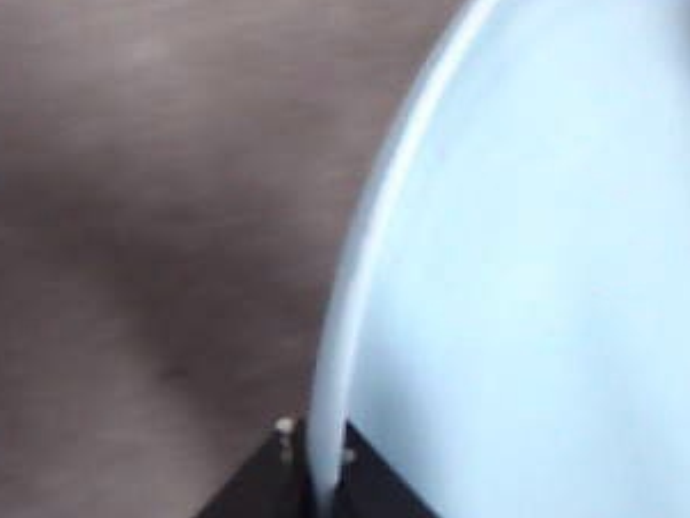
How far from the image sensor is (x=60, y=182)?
310 millimetres

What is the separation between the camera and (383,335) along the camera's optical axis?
145 millimetres

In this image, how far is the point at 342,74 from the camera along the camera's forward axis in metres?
0.346

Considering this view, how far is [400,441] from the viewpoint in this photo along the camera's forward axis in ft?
0.479

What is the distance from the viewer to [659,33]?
17.1 centimetres

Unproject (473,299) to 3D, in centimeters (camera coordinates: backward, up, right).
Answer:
(-15.5, -0.6, 1.9)

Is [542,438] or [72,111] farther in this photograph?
[72,111]

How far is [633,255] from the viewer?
172 millimetres

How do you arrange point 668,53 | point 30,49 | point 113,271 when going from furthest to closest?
point 30,49
point 113,271
point 668,53

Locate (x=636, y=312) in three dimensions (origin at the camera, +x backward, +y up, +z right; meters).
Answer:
(-0.173, -0.009, 0.048)

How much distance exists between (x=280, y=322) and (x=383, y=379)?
0.540 feet

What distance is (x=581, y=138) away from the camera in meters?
0.164

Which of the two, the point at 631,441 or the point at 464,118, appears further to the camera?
the point at 631,441

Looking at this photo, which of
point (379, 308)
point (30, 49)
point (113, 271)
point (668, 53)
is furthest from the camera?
point (30, 49)

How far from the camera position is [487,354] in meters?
0.157

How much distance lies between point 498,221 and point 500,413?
0.096 ft

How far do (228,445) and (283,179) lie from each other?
0.085 m

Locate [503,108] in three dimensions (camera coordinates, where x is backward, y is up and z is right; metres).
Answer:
(-0.155, 0.022, 0.023)

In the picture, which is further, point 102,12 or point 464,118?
point 102,12

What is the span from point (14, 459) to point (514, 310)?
172mm

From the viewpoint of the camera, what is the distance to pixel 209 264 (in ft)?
1.015

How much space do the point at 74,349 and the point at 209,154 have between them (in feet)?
0.243

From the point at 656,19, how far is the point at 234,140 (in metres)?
0.178
